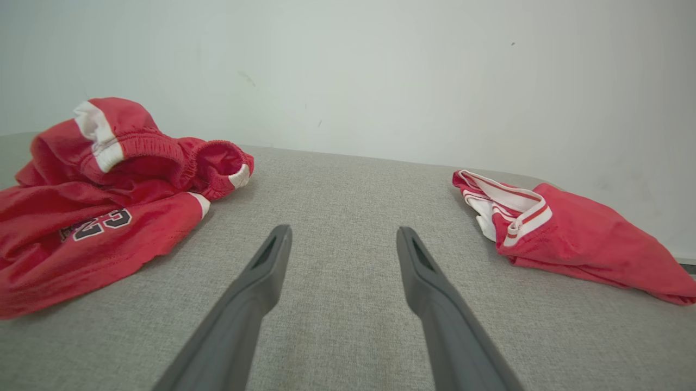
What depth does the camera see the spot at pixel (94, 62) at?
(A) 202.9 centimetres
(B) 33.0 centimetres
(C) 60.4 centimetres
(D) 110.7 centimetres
(C)
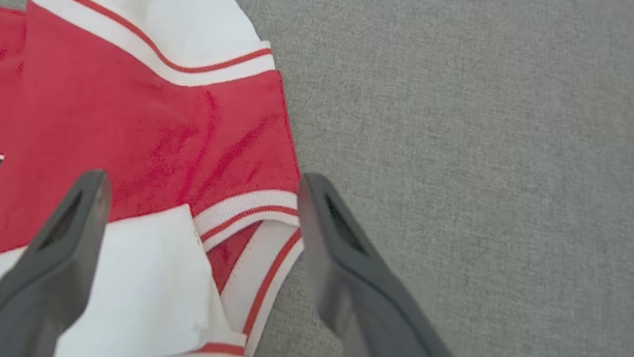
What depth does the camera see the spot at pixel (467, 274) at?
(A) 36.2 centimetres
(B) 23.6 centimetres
(B)
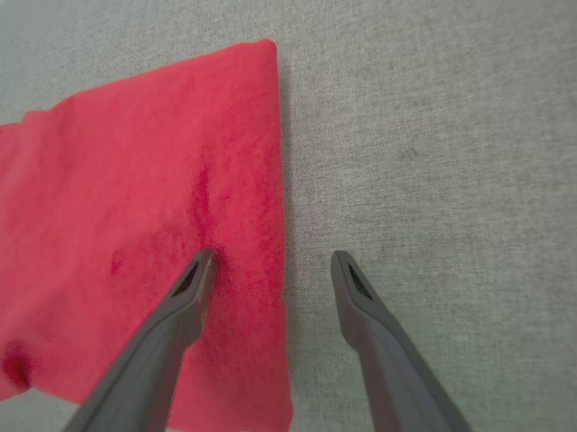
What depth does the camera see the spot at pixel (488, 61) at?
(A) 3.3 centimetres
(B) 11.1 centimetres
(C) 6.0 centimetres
(B)
